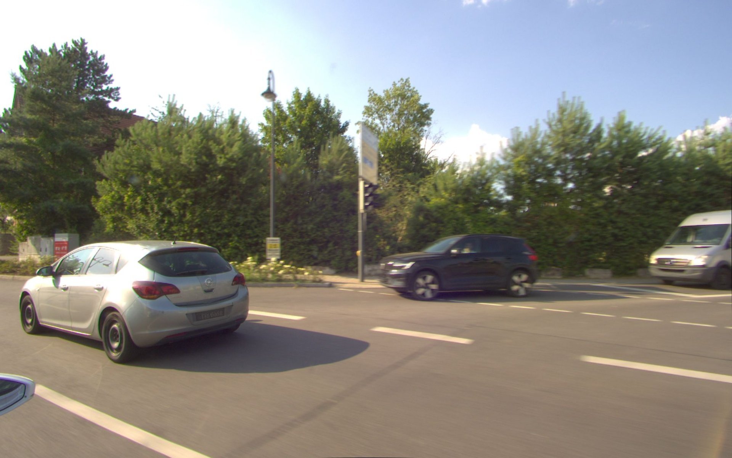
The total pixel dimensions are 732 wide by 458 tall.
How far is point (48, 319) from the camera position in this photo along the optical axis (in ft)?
18.4

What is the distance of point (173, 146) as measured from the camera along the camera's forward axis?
1550 centimetres

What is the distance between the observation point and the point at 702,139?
1793cm

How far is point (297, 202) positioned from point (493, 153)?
8.06 meters

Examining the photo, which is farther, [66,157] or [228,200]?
[66,157]

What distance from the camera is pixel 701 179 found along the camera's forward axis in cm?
1707

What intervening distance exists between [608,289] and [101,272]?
1337cm

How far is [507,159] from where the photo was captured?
50.5ft

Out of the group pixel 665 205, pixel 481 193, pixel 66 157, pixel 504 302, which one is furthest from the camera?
pixel 66 157

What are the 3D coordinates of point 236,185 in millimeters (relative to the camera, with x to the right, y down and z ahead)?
(-5438, -2031, 15616)

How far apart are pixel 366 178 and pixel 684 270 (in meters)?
10.9

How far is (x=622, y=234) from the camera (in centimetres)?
1570

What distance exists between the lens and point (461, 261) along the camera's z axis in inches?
371

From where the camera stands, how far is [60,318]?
540 cm

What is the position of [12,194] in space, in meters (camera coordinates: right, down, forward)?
(-19.16, -2.15, 20.25)

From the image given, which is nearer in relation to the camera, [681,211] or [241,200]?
[241,200]

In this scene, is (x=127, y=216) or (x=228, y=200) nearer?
(x=228, y=200)

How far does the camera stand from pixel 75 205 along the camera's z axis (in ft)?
65.8

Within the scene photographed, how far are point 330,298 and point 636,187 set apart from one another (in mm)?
14405

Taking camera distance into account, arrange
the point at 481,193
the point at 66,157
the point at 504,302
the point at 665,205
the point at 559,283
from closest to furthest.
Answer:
the point at 504,302 → the point at 559,283 → the point at 481,193 → the point at 665,205 → the point at 66,157

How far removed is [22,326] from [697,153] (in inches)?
941

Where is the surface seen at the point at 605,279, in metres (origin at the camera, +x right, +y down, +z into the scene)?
(9.90, 1.74, 15.45)

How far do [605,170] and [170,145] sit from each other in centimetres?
1823
